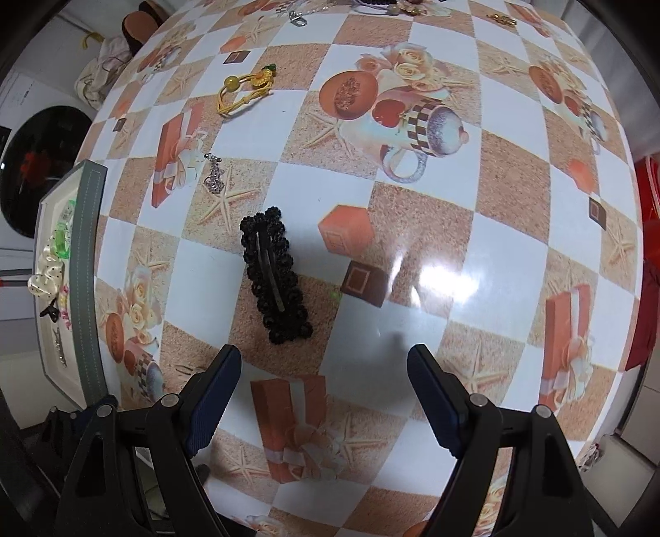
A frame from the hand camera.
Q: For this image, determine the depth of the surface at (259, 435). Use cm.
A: 15.6 centimeters.
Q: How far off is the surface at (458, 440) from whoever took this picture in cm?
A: 5.9 centimeters.
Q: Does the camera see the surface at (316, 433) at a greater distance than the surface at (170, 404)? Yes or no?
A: Yes.
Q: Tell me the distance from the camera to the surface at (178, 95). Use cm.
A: 17.7 centimeters.
